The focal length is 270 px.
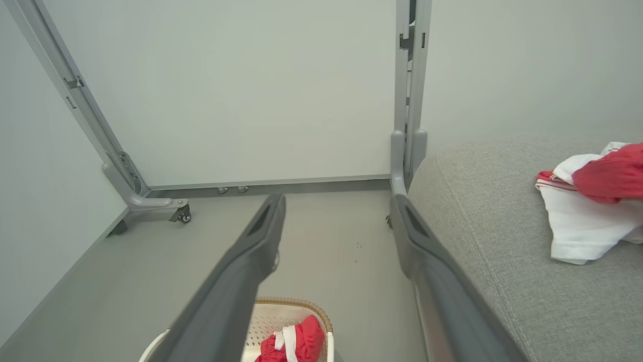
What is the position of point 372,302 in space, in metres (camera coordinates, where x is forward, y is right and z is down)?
(0.611, 0.118, 0.283)

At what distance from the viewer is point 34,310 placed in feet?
2.004

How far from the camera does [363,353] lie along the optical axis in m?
0.527

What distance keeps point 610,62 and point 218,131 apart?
3.667 ft

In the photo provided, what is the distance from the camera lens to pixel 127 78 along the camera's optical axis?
794 mm

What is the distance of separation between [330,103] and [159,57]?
51.0 cm

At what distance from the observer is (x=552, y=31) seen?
0.609 metres

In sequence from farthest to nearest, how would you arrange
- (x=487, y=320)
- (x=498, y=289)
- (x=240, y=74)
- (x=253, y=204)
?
(x=253, y=204) > (x=240, y=74) > (x=498, y=289) > (x=487, y=320)

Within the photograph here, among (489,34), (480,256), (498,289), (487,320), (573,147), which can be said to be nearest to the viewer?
(487,320)

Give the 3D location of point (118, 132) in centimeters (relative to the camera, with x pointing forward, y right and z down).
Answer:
(90.8, -70.0, -16.6)

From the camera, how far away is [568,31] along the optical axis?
60.2 centimetres

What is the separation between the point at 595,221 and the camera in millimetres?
248

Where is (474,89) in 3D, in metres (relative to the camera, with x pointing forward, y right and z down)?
(0.708, 0.422, -0.251)

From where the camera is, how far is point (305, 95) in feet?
2.528

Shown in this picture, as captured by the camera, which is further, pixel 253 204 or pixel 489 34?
pixel 253 204

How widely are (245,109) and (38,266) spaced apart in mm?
659

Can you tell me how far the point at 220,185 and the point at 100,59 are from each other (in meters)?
0.520

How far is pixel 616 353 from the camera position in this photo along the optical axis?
0.185 metres

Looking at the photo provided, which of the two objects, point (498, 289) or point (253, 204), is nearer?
point (498, 289)

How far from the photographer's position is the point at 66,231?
711mm

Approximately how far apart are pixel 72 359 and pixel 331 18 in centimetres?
103.4

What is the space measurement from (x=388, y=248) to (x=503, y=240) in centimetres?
44.8

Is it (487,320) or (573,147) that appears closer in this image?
(487,320)
